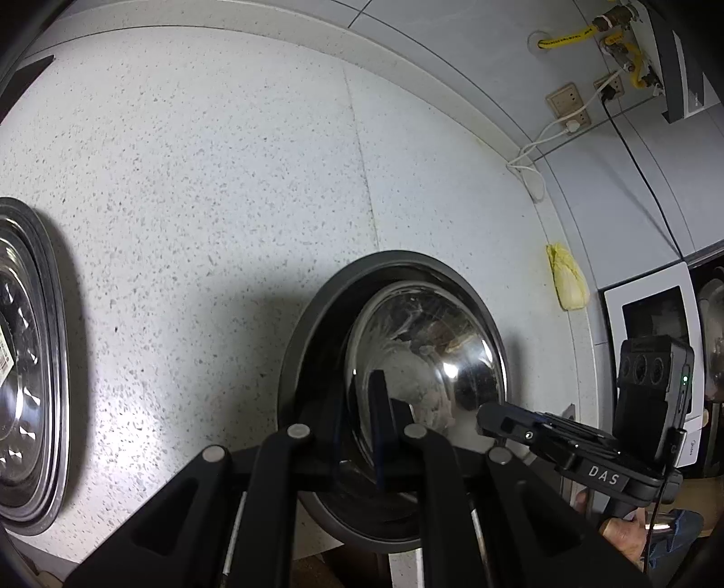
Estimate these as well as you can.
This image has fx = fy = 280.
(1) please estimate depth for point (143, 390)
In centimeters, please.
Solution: Estimated at 10.5 centimeters.
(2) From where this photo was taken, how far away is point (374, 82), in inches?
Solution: Point (374, 82) sits about 12.4 inches away.
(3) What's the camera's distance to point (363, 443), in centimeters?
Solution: Maybe 10.2 centimeters.
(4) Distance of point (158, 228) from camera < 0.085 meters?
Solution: Nope.
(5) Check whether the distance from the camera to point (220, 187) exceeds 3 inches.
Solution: Yep.
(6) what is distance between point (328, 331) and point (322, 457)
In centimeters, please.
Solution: It comes to 6.0 centimeters.
